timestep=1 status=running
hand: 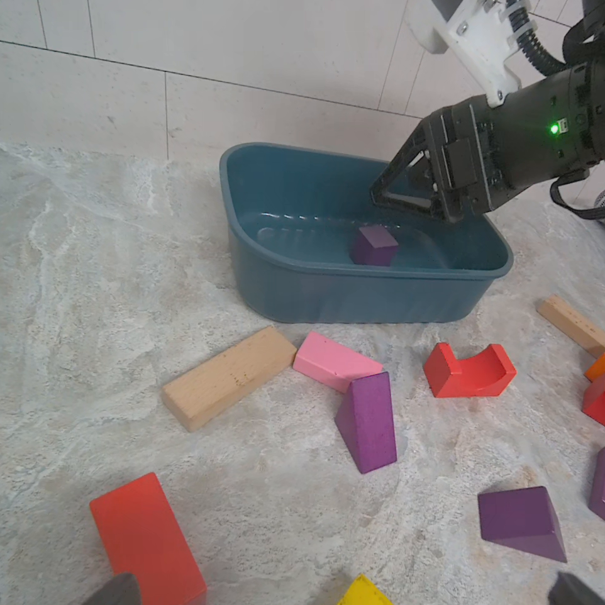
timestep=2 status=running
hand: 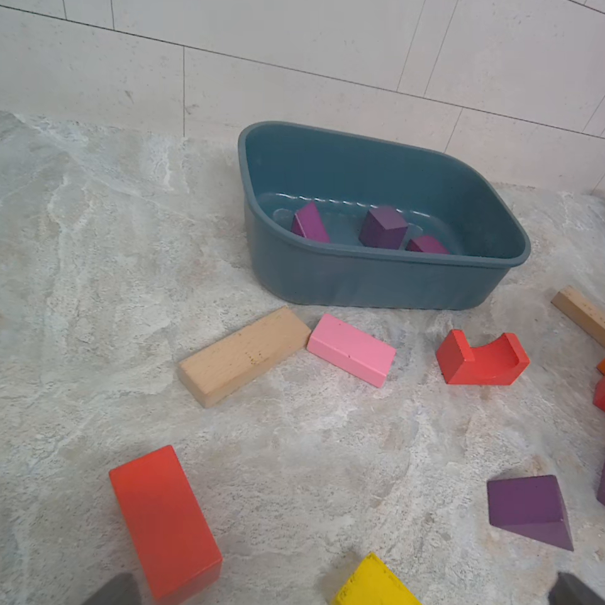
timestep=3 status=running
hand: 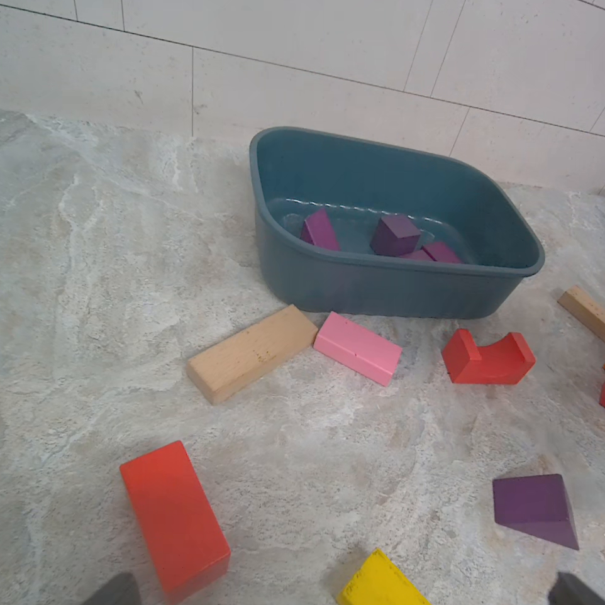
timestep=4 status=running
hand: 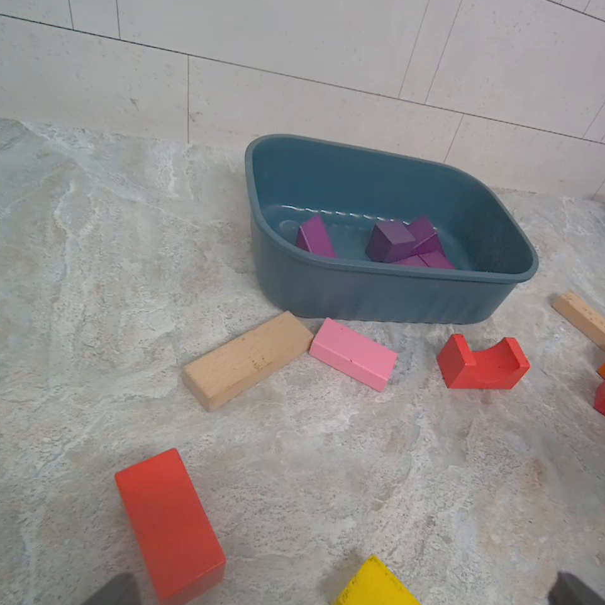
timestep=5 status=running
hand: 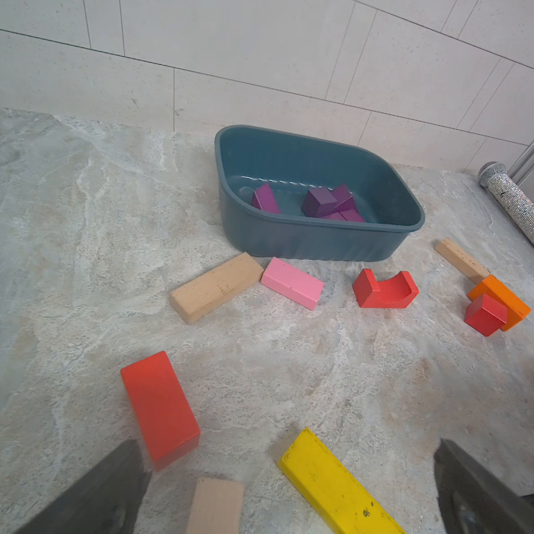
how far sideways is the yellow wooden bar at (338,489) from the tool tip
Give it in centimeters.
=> 3.0 centimeters to the right
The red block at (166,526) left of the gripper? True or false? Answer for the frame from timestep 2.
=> true
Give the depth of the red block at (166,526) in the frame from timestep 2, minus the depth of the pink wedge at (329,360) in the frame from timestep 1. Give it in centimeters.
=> -10.8 centimeters
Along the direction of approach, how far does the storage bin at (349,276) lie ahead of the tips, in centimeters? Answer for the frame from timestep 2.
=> 24.3 centimeters
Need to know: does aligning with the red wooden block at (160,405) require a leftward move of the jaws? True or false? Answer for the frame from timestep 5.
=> true
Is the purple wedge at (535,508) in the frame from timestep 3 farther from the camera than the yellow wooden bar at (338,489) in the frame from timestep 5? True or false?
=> true
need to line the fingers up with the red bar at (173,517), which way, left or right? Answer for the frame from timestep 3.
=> left
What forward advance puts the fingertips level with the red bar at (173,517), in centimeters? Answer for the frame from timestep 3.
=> 7.8 centimeters
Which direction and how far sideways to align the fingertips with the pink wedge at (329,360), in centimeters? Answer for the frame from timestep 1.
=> 1.7 centimeters to the left
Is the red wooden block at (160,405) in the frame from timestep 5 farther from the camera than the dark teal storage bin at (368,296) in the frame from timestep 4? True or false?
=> false
